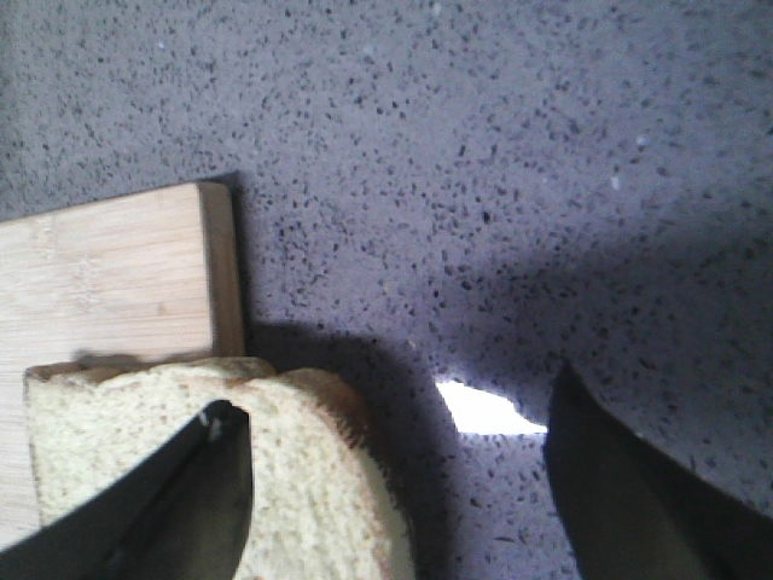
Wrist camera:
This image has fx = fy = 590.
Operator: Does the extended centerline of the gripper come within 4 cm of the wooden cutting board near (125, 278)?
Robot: no
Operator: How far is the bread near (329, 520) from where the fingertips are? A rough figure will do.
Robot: 6 cm
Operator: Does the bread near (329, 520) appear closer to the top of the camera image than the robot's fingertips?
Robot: no
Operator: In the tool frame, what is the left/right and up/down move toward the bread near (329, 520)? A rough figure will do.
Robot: 2 cm to the left, 5 cm down
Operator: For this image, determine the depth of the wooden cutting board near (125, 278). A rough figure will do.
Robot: 22 cm
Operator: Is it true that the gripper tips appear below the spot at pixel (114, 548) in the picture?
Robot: no
